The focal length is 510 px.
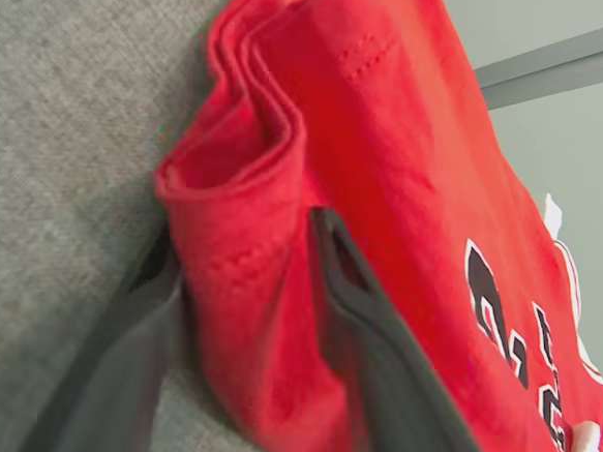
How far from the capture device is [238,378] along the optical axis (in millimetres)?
93

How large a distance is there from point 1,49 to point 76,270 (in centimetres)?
3.5

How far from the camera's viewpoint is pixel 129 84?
0.288ft

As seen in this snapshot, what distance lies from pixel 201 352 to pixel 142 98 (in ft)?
0.157

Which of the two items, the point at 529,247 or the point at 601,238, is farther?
the point at 601,238

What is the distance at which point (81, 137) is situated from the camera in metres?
0.079

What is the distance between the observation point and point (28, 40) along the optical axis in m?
0.073

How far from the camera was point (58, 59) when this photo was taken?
0.077 m

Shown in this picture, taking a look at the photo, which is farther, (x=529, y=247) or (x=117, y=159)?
(x=529, y=247)

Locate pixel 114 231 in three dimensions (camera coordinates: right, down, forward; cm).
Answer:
(-3.1, 0.1, 8.2)

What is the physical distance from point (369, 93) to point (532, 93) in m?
0.572

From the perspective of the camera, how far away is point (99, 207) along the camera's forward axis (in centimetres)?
8.1

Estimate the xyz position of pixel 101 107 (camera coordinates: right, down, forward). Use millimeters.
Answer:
(-34, -20, 83)

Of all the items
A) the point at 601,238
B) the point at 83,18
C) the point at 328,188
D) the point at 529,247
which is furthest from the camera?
the point at 601,238

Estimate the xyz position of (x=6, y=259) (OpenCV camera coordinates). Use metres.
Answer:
(-0.041, 0.005, 0.067)

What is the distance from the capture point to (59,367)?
0.072m

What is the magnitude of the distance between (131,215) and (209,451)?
4.6 cm

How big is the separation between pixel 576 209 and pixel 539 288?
1.686 feet

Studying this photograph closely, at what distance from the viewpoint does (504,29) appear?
569mm

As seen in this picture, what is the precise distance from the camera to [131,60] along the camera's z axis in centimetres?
8.9

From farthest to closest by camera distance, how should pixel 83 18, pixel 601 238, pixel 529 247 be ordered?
pixel 601 238 → pixel 529 247 → pixel 83 18

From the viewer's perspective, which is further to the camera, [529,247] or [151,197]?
[529,247]
